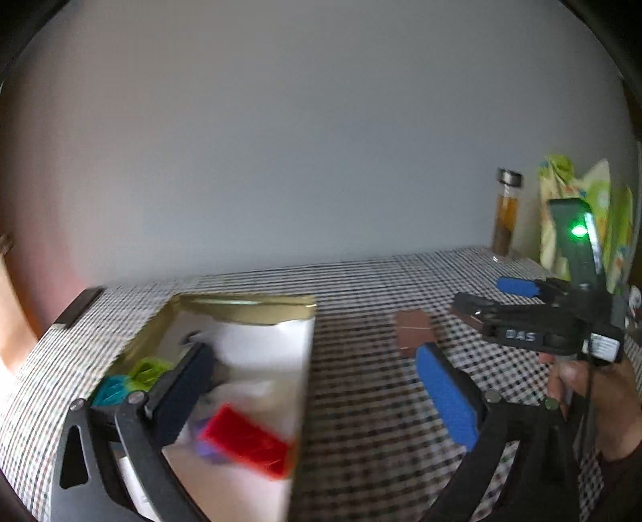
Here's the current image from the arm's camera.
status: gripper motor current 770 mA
what is distance between the checked tablecloth at [361, 402] and the brown block at [413, 333]
Answer in a sentence.
The distance of the checked tablecloth at [361, 402] from the brown block at [413, 333] is about 4.0 in.
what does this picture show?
it shows a table with a checked cloth, an open gold-edged box with colorful items in it, and a black gripper with blue pads reaching in from the bottom.
Estimate how far from the lens the surface at [343, 327] is. Answer in a sentence.
Relative to the camera, the surface at [343, 327] sits at a depth of 11.6 in.
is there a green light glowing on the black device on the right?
yes, there's a bright green light on it.
If you measured from the camera, would the brown block at [413, 333] or the checked tablecloth at [361, 402] be closer? Answer in a sentence.
Of the brown block at [413, 333] and the checked tablecloth at [361, 402], nearest the camera position is the checked tablecloth.
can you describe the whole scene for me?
a table with a black and white checked cloth stands against a plain grey wall, with an open gold-edged box on the left holding red, green and blue items. a jar with a dark lid and a colorful green and yellow packet stand toward the back on the right. a hand is near a black device on the right, and gripper jaws show at the bottom.
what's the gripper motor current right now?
the gripper motor current is 770 mA.
